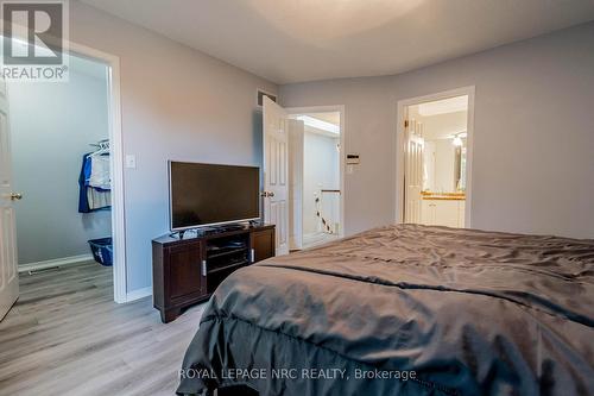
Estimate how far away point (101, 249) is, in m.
3.740
